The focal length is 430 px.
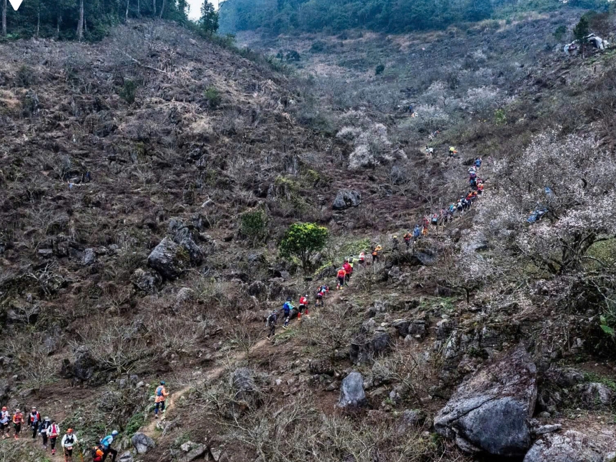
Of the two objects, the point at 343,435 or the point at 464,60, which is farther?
the point at 464,60

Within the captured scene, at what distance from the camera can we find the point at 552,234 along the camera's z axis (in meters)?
12.7

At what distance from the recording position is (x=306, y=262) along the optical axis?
1027 inches

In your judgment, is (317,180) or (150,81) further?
(150,81)

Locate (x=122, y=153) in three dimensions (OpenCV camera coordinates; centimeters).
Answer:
(-1591, -659, 3656)

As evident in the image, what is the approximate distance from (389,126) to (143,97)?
2707 centimetres

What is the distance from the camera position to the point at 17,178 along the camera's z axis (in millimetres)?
30399

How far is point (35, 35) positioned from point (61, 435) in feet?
157

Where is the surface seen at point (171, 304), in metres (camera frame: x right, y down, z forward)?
(-7.20, 3.89, 22.20)

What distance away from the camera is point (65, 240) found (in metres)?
26.4

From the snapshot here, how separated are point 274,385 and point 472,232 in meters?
11.1

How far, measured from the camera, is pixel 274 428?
12.2 m

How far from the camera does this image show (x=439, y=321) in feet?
51.1

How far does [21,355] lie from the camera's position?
18.7 meters

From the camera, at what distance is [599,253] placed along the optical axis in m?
13.5

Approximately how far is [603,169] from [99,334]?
827 inches

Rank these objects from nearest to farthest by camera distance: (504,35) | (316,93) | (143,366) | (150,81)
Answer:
(143,366) → (150,81) → (316,93) → (504,35)

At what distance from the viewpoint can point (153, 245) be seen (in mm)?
27540

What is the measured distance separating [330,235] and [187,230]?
33.4 ft

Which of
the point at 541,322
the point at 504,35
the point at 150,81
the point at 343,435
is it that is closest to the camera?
the point at 343,435

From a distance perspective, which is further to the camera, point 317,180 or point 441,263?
point 317,180

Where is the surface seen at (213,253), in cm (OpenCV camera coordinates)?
(-628, 154, 2827)

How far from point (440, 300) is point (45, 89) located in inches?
1599
